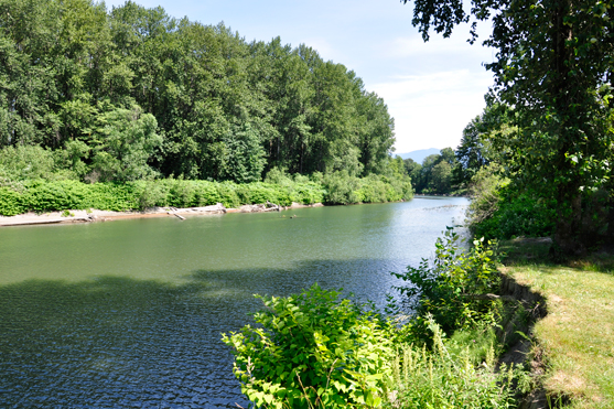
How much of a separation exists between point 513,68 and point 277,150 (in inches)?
2025

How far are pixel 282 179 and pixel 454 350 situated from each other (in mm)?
46496

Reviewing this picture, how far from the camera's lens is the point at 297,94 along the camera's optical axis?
54.7 metres

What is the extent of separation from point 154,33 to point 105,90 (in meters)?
8.61

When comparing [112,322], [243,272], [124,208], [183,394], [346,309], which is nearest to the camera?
[346,309]

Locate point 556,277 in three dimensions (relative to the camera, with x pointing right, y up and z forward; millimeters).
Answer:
(4156, -1214, 6661)

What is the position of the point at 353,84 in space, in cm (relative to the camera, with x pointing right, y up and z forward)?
(808, 2099, 7006)

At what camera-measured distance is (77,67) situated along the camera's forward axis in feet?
126

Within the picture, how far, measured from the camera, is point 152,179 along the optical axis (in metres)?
39.9

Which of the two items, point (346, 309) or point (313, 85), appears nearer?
point (346, 309)

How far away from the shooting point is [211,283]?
1234 cm

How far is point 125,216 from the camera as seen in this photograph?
112 ft

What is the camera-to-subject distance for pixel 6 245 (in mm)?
19162

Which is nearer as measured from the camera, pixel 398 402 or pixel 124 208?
pixel 398 402

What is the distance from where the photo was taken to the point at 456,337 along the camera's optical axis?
5.99m

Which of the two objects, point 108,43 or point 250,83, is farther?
point 250,83

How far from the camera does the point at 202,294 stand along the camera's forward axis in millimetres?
11094

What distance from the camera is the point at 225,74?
4807cm

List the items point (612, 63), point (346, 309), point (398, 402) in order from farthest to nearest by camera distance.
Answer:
point (612, 63)
point (346, 309)
point (398, 402)

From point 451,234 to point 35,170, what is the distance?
113 ft

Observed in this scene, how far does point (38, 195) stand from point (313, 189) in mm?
31430

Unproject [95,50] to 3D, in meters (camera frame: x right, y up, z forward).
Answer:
(-21.22, 15.47, 40.21)

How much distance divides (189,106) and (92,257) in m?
32.7
